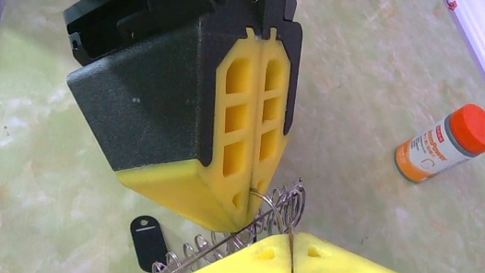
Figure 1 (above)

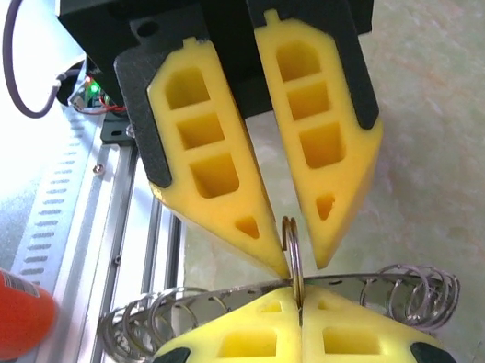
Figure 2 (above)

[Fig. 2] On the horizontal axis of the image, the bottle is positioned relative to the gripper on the left.
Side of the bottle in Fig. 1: right.
